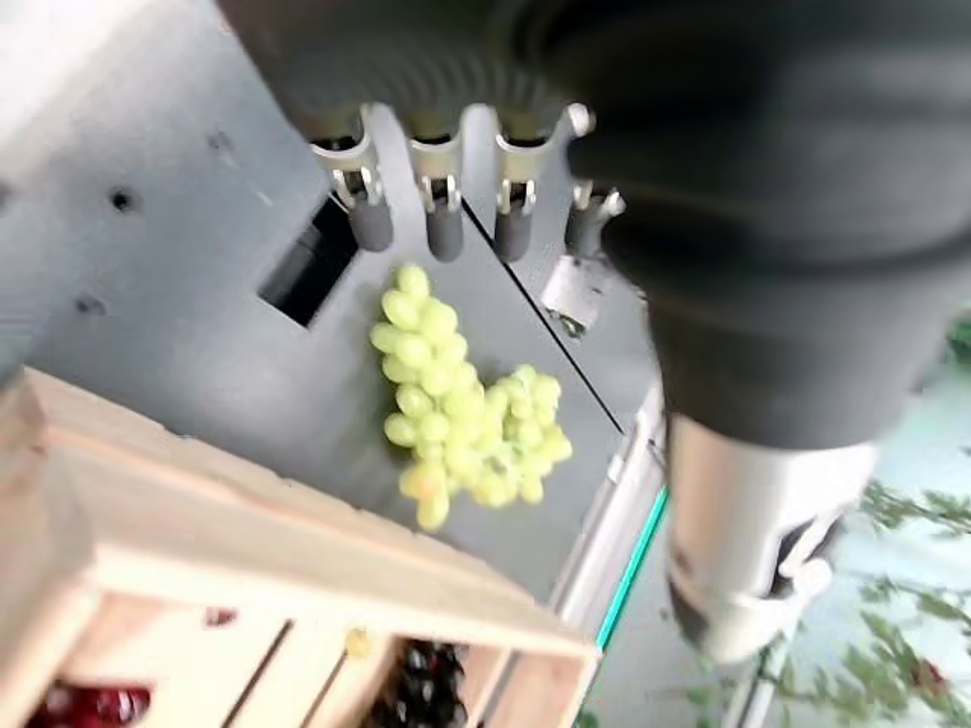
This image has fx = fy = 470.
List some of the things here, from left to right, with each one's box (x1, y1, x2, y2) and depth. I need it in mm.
1. wooden crate: [0, 370, 599, 728]; 107 mm
2. green grape bunch: [370, 265, 572, 531]; 357 mm

